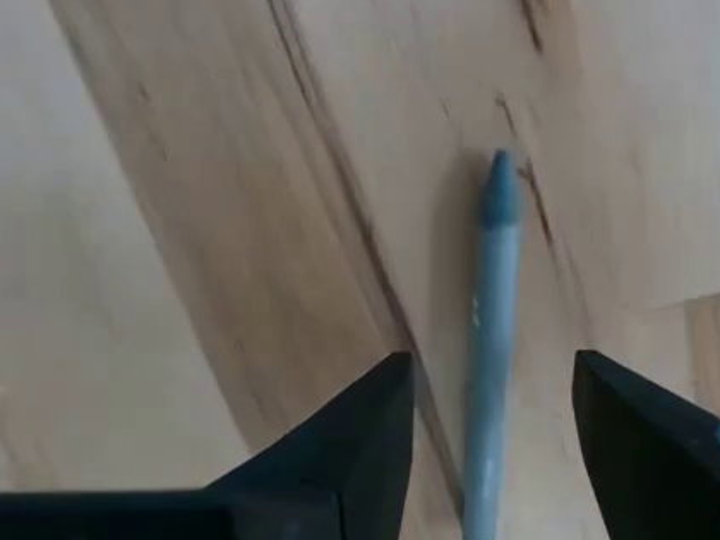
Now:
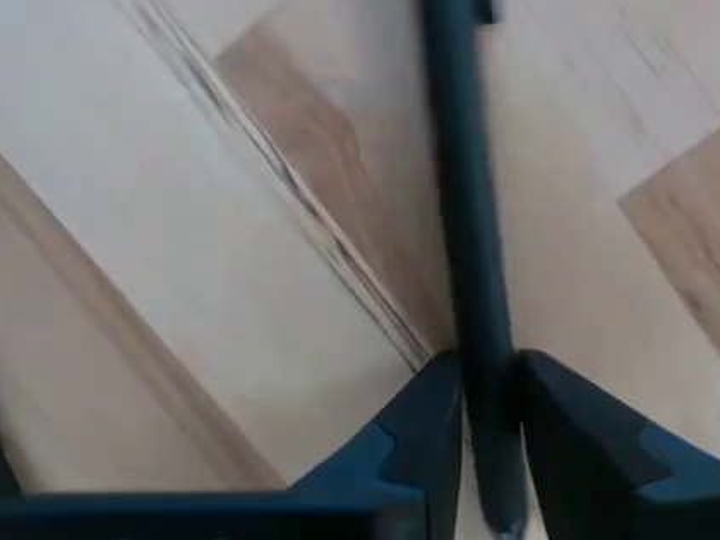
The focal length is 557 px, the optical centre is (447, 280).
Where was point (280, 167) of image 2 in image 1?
out of view
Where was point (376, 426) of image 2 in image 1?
on the gripper
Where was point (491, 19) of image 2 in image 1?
out of view
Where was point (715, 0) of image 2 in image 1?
out of view
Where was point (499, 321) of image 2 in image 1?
moved
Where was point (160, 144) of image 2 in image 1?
out of view
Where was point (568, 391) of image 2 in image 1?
on the gripper
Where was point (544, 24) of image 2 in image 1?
out of view
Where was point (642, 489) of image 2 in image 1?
on the gripper
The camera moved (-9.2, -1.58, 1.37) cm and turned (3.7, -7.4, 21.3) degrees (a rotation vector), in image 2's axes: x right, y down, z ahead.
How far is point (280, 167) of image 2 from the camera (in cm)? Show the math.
Same point in image 1: out of view, so can't triangulate
Estimated depth ≈ 7.9 cm
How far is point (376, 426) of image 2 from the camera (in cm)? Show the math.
Same point in image 1: it moves with the camera, so can't triangulate
Estimated depth ≈ 7.2 cm
